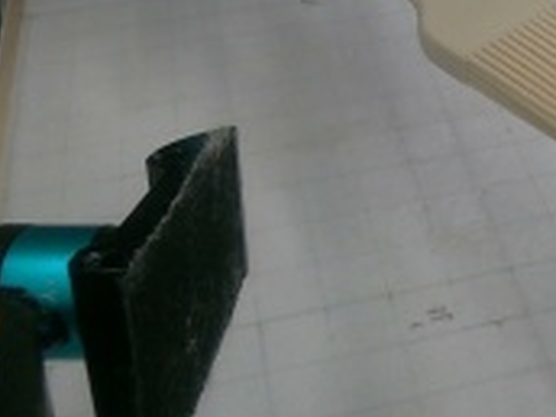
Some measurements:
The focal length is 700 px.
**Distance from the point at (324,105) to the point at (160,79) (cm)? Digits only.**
8.1

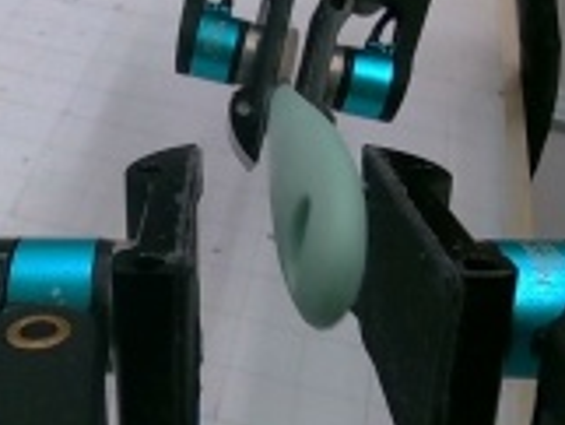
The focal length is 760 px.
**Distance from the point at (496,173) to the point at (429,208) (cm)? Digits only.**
26.1

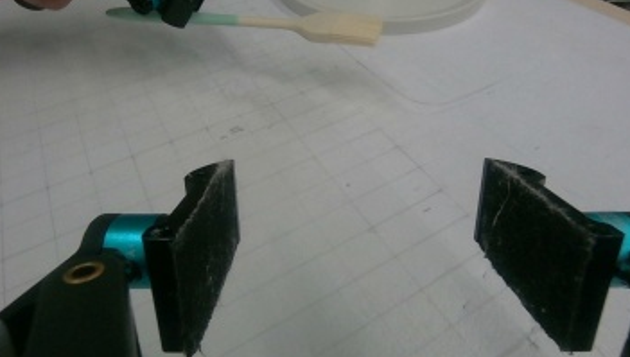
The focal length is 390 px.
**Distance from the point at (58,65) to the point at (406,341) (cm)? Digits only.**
32.1

